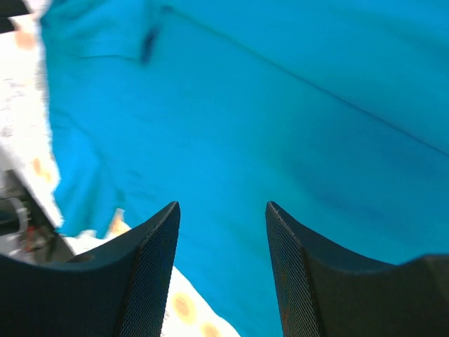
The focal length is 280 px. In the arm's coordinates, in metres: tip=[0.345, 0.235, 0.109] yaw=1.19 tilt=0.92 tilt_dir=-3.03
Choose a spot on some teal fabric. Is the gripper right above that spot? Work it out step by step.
Teal fabric: at (306, 105)
Going straight down, the gripper lands at: (282, 186)
Error right in the image ≈ 0.019 m
Error up in the image ≈ 0.064 m
Image right, in the arm's axes = (cos(yaw), sin(yaw)) = (cos(1.19), sin(1.19)) = (0.372, 0.928)
Image up, in the arm's axes = (-sin(yaw), cos(yaw)) = (-0.928, 0.372)
Move = error right · image right + error up · image up = 0.019 · (0.372, 0.928) + 0.064 · (-0.928, 0.372) = (-0.052, 0.041) m
New position = tip + move = (0.345, 0.235) + (-0.052, 0.041) = (0.293, 0.276) m
Distance to move = √((-0.052)² + 0.041²) = 0.066 m
Lined up (within 0.02 m)? 0.066 ≥ 0.02, so no
